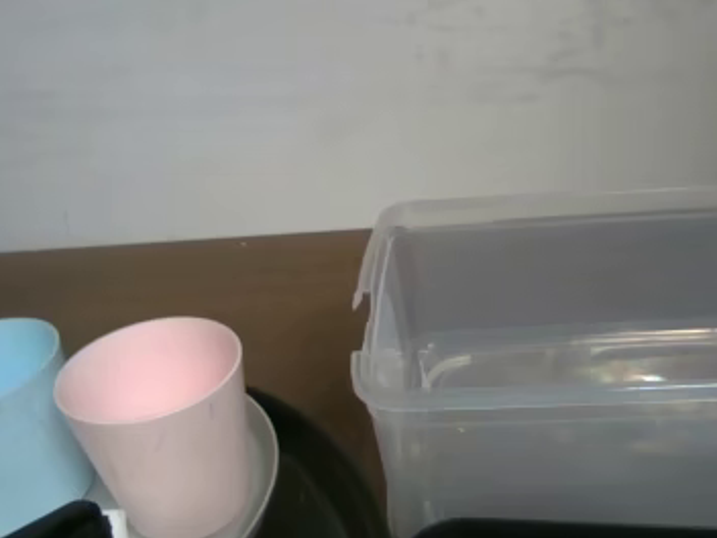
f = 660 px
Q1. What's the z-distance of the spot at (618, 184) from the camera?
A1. 593 mm

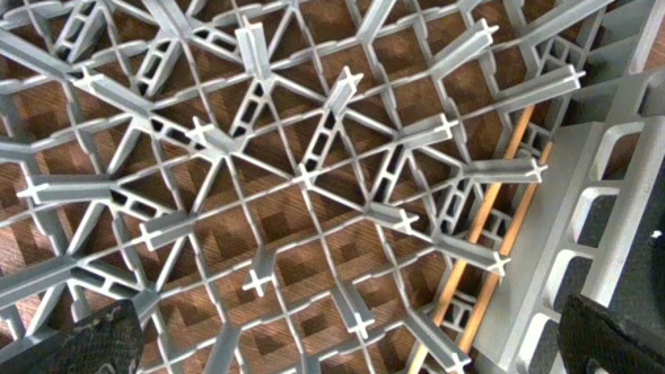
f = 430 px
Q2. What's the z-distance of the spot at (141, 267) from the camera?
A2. 276 mm

